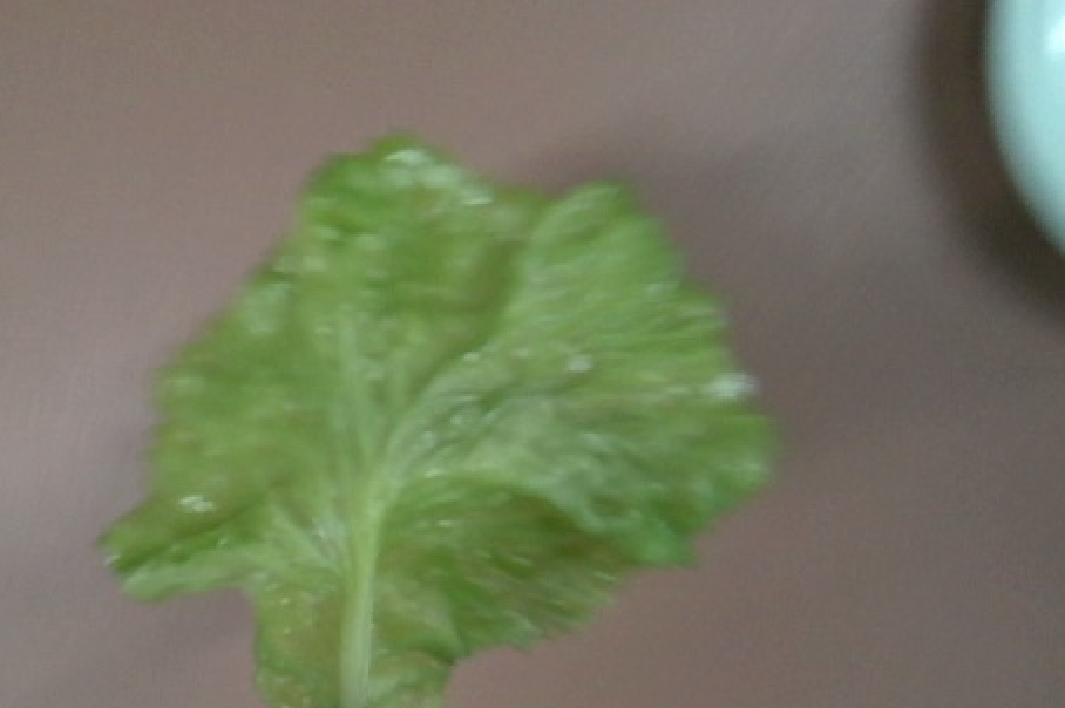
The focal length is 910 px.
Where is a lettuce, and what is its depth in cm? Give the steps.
Position in the image: (467, 409)
Endpoints: (258, 617), (645, 218)
Size in the image = sqrt((645 - 258)^2 + (617 - 218)^2) = 556 px
Physical size: about 11.0 cm
Distance from the camera = focal length * physical size / size in the image = 910 * 11.0 / 556 = 18.0 cm
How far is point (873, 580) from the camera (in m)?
0.327
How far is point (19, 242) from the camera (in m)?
0.329
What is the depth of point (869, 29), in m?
0.300
